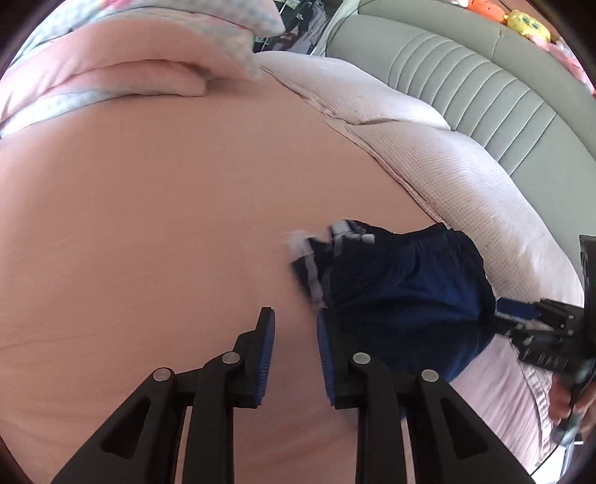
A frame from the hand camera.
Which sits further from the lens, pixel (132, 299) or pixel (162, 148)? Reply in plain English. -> The farther one is pixel (162, 148).
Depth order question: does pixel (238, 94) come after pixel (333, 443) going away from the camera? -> yep
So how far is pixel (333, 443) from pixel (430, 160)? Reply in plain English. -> ~36.5 cm
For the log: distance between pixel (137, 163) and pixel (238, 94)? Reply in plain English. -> Roughly 23.9 cm in a straight line.
